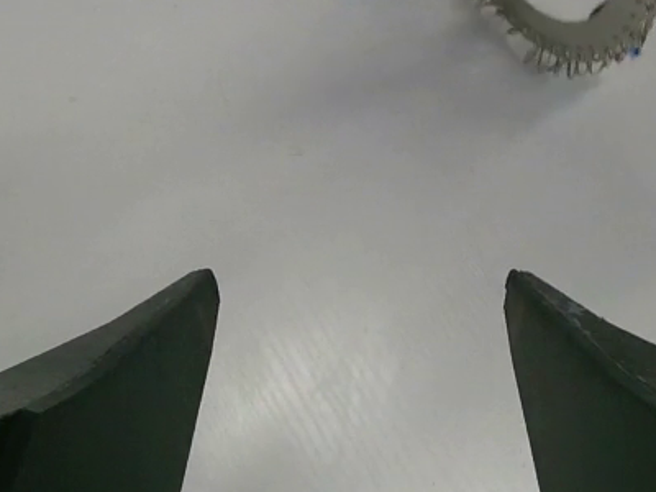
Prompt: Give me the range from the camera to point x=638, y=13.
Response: 315 mm

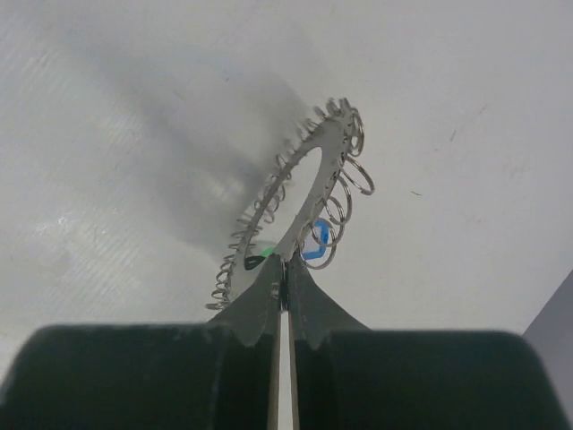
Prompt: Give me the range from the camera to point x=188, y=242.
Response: 279 mm

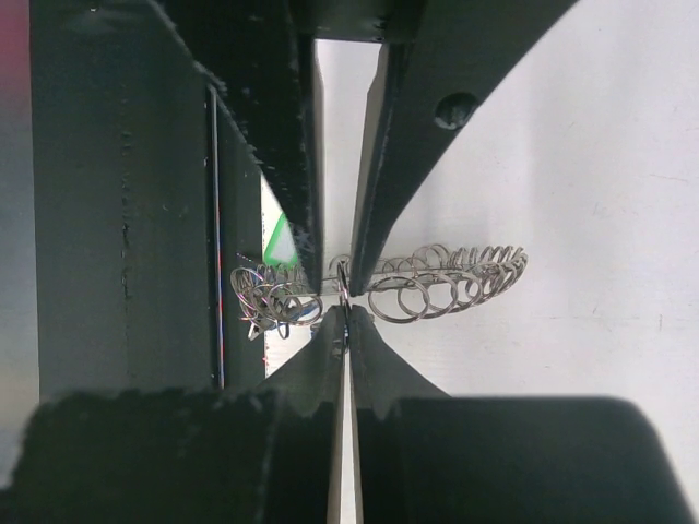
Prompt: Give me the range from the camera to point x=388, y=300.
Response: 288 mm

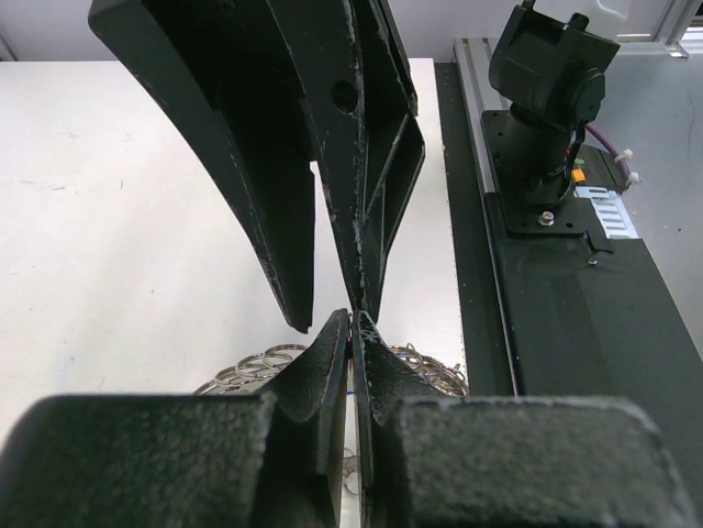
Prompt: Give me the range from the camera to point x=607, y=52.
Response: 319 mm

